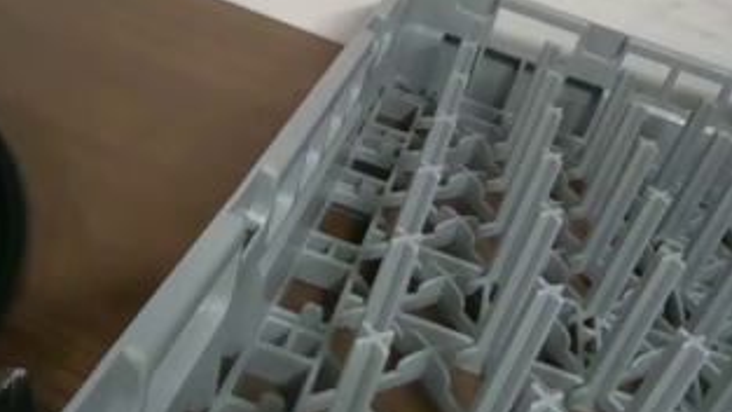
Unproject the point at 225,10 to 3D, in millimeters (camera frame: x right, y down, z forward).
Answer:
(-119, -166, 636)

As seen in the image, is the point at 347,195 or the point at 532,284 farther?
the point at 347,195

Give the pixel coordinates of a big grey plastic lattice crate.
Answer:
(634, 300)

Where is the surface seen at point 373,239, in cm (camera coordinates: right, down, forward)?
(0.4, 1.7, 40.2)

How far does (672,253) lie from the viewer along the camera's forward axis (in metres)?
0.314

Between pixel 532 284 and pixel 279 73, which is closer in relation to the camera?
pixel 532 284

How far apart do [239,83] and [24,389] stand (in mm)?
455

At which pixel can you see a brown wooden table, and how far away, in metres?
[143,66], 0.517 metres

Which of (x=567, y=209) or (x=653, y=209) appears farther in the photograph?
(x=567, y=209)

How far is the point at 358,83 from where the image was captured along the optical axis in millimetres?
399

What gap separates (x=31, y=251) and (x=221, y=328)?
13.8 centimetres

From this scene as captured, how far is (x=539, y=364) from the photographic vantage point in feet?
1.177

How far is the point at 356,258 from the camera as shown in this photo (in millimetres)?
383

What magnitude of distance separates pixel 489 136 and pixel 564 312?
0.588 feet

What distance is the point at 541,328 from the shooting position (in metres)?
0.272

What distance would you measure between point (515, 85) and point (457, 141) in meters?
0.084

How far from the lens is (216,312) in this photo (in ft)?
0.818

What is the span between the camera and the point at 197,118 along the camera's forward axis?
482mm

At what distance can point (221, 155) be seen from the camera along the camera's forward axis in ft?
1.491
